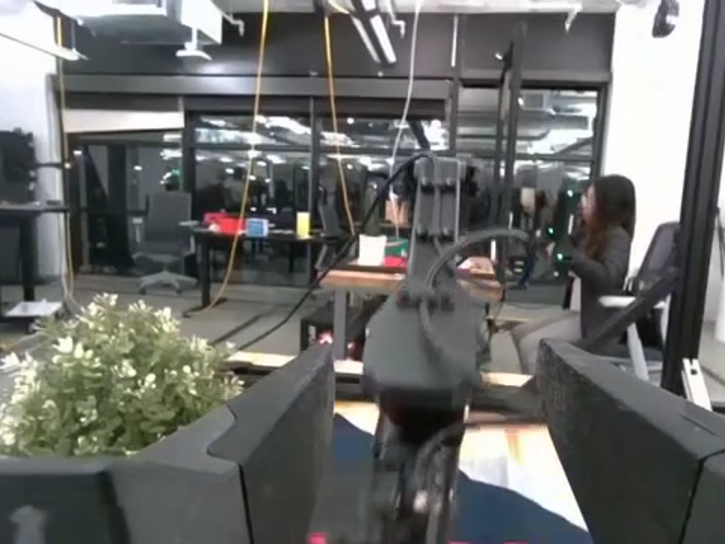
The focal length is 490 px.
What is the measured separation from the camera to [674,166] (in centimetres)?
374.8

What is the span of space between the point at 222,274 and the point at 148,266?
0.771 meters

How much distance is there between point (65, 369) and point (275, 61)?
4722 millimetres

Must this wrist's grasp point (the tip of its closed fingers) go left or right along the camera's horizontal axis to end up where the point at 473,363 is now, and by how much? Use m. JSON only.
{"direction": "right", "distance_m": 0.046}

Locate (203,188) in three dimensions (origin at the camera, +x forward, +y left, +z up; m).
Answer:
(4.788, 1.524, 0.804)

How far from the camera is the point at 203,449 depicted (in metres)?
0.061

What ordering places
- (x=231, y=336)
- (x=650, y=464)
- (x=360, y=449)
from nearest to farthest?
1. (x=650, y=464)
2. (x=360, y=449)
3. (x=231, y=336)

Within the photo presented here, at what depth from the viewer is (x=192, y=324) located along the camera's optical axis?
3951 millimetres

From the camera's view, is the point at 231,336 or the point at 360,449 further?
the point at 231,336

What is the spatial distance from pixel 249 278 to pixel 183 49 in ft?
7.341

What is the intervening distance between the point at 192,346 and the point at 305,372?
1.204 feet

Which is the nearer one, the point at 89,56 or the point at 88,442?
the point at 88,442

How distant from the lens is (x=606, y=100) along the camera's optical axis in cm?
435.6

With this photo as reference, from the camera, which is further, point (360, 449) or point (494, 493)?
point (360, 449)

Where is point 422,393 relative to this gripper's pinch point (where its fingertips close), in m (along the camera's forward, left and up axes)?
(0.149, -0.016, -0.044)

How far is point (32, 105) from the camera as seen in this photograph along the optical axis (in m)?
4.626

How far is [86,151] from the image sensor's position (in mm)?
4864

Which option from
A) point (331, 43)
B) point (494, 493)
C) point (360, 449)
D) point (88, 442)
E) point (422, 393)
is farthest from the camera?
point (331, 43)

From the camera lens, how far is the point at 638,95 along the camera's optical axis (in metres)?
4.024

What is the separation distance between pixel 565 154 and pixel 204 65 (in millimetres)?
3479

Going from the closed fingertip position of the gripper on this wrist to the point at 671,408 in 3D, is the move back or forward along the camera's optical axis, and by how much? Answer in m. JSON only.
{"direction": "back", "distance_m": 0.040}

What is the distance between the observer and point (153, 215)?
477.6 cm

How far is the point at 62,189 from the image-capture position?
172.49 inches

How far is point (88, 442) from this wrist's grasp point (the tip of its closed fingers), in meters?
0.324

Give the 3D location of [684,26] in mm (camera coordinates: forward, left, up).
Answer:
(3744, -2574, 1959)

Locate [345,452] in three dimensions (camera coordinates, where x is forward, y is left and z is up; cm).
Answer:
(62.3, 2.1, -23.1)

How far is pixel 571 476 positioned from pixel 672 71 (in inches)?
187.39
